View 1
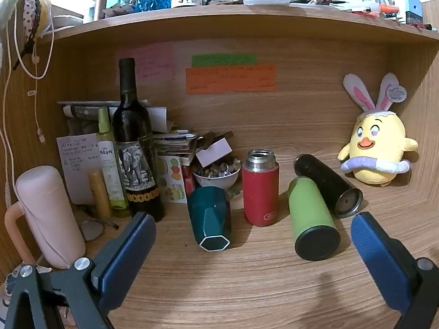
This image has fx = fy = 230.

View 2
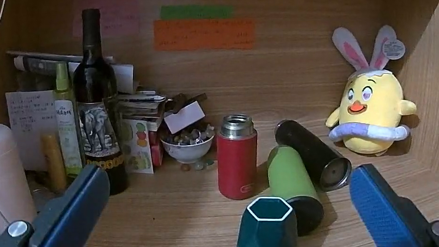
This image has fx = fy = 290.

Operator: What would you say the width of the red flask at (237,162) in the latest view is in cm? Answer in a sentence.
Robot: Side to side, the width of the red flask at (237,162) in the latest view is about 6.0 centimeters.
